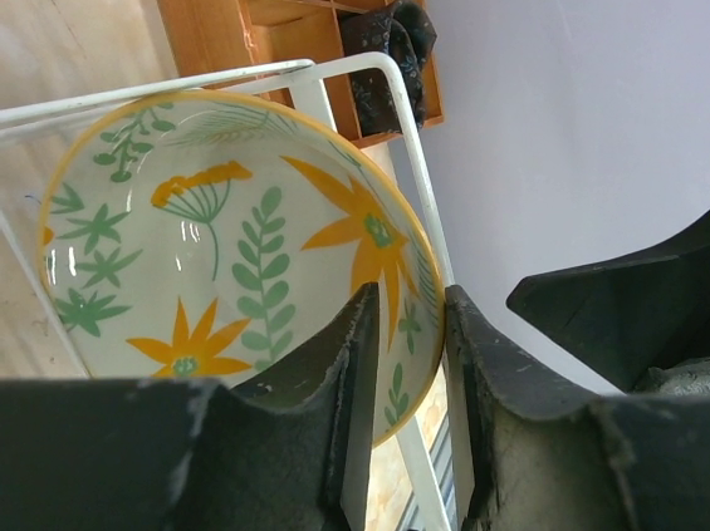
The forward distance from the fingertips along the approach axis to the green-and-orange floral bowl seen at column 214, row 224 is 1.4in.
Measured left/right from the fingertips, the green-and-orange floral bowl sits 2.8in left.
